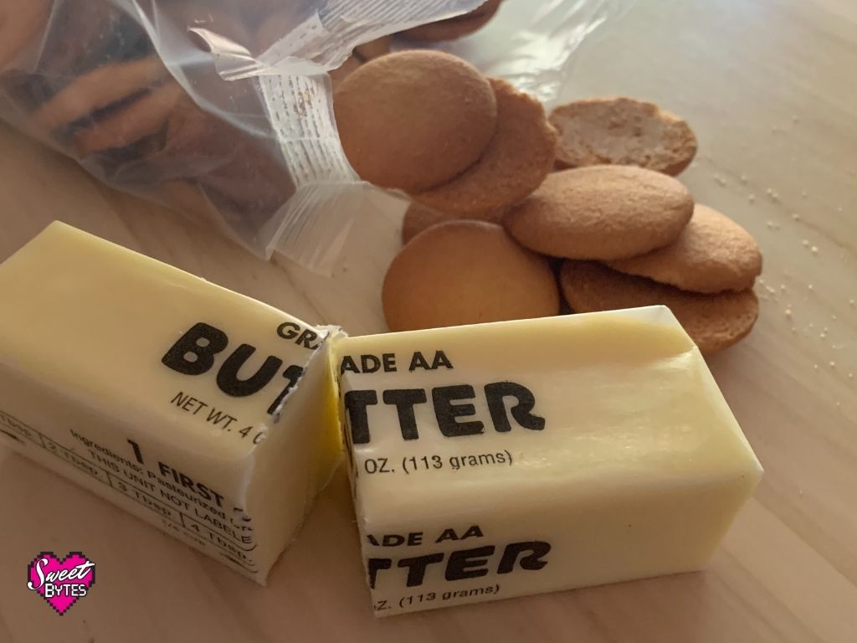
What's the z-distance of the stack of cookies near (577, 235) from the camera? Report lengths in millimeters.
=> 212 millimeters
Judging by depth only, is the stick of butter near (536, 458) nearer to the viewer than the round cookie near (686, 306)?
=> yep
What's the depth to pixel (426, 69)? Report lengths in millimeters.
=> 216 millimeters
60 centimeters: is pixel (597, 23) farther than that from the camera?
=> nope
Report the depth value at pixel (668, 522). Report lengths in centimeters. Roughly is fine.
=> 18 centimeters
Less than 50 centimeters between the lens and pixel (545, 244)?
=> yep
